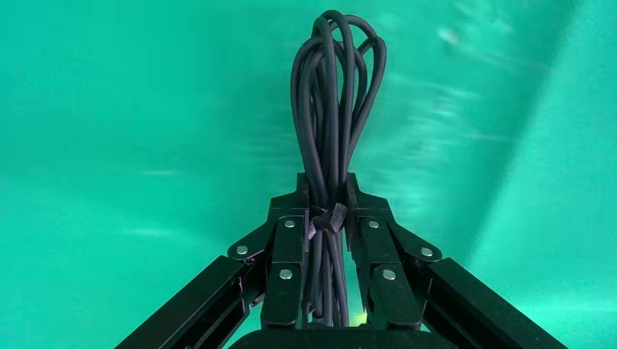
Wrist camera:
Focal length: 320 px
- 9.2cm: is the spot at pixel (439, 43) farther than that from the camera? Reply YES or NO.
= YES
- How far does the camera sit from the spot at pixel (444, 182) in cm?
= 20.1
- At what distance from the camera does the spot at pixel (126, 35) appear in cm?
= 19.7
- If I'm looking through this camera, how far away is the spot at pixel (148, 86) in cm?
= 20.3
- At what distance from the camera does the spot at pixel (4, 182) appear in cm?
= 23.1
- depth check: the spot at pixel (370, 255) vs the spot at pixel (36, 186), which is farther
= spot at pixel (36, 186)
